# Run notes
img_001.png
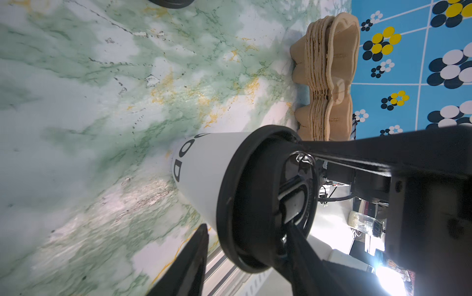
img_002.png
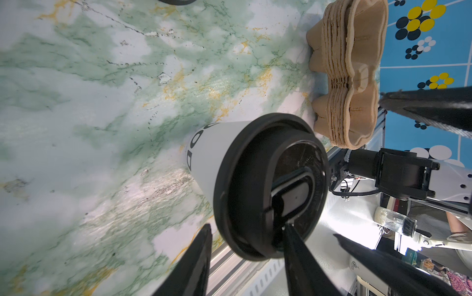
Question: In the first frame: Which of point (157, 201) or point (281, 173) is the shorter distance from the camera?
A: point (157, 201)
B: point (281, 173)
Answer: B

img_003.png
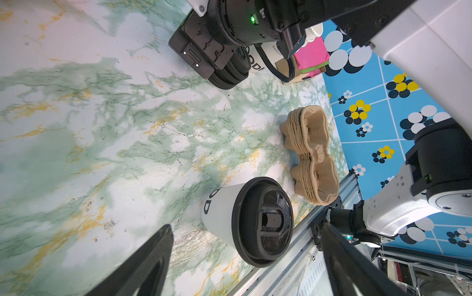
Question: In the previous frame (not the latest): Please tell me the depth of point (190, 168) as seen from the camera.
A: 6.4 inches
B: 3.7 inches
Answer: A

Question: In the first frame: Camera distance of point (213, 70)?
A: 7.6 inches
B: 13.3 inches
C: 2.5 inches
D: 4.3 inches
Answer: A

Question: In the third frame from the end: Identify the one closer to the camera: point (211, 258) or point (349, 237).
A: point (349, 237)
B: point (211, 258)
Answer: B

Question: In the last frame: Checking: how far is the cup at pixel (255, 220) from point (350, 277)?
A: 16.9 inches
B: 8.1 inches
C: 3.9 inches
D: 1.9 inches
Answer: C

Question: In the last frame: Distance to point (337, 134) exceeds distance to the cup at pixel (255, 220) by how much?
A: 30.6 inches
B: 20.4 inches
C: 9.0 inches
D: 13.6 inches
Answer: B

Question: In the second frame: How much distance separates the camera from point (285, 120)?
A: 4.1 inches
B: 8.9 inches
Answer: A

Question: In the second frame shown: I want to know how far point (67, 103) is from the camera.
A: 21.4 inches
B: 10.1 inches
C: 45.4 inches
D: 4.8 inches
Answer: D

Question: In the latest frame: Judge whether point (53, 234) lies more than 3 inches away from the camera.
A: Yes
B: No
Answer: A

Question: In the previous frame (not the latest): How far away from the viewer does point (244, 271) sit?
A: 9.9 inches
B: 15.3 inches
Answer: A

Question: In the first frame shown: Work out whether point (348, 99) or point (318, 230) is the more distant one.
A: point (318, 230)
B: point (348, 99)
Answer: A

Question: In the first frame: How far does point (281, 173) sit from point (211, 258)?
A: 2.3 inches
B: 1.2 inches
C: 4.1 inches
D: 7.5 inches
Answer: D

